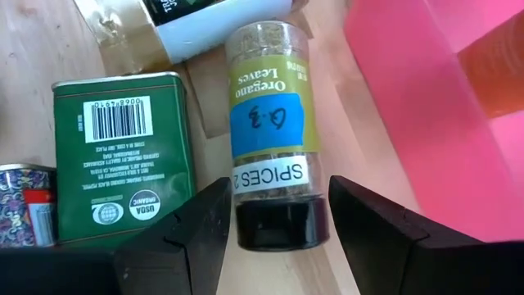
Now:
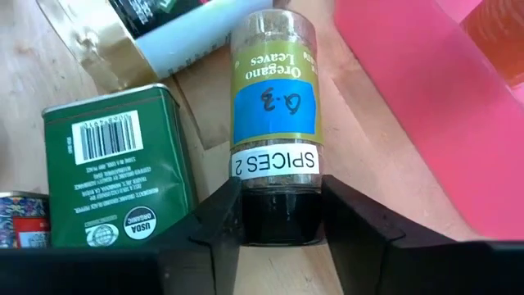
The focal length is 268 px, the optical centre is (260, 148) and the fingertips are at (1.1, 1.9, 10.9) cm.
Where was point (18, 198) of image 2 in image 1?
[28, 170]
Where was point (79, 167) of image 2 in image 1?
[89, 146]
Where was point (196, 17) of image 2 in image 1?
[216, 12]
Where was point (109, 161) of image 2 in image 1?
[119, 142]
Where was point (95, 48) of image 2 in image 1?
[116, 30]
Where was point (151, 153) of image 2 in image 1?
[160, 140]
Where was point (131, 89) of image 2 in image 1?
[145, 74]
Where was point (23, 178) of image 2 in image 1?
[21, 144]
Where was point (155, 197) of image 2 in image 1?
[161, 182]
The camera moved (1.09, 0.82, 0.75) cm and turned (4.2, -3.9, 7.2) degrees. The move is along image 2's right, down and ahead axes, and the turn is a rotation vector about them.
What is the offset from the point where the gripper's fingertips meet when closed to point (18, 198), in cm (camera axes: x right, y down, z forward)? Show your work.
Same point in image 1: (28, 170)
Lens distortion: small
With the camera's turn undone = (28, 170) rotated by (-4.2, 3.9, -7.2) degrees = (61, 215)
Shift in x = 61 - 18 = 43 px
Pixels from centre = 61 - 260 = -199 px
Depth = (focal length * move right - pixels from centre * move ahead) / shift = (268 * 1.09 - (-199) * 0.75) / 43 = (292.12 - (-149.25)) / 43 = 441.37 / 43 = 10.3 cm
Right of the camera = (x - centre x) * depth / focal length = (18 - 260) * 10.3 / 268 = -9.3 cm
Down from the camera = (y - centre y) * depth / focal length = (198 - 148) * 10.3 / 268 = 1.9 cm
From the fingertips = (right, down, depth) - fingertips = (-9.3, 1.9, 10.3) - (1.1, 1.9, 10.9) = (-10.4, 0.0, -0.6) cm
Between the fingers? no
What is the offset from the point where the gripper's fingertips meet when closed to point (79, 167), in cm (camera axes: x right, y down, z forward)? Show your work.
Same point in image 1: (89, 146)
Lens distortion: small
With the camera's turn undone = (89, 146) rotated by (-4.2, 3.9, -7.2) degrees = (115, 185)
Shift in x = 115 - 79 = 36 px
Pixels from centre = 115 - 260 = -145 px
Depth = (focal length * move right - pixels from centre * move ahead) / shift = (268 * 1.09 - (-145) * 0.75) / 36 = (292.12 - (-108.75)) / 36 = 400.87 / 36 = 11.1 cm
Right of the camera = (x - centre x) * depth / focal length = (79 - 260) * 11.1 / 268 = -7.5 cm
Down from the camera = (y - centre y) * depth / focal length = (167 - 148) * 11.1 / 268 = 0.8 cm
From the fingertips = (right, down, depth) - fingertips = (-7.5, 0.8, 11.1) - (1.1, 1.9, 10.9) = (-8.6, -1.1, 0.2) cm
Between the fingers? no
